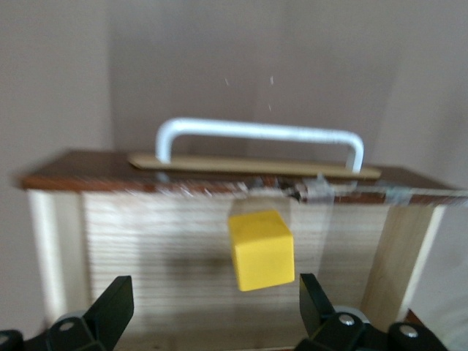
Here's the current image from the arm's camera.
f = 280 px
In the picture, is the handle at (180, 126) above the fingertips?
yes
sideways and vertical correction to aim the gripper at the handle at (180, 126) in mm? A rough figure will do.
left 28 mm / up 91 mm
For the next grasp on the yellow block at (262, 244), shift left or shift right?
right
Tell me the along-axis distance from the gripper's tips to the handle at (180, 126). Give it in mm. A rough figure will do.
52 mm
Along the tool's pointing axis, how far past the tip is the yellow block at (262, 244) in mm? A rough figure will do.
56 mm
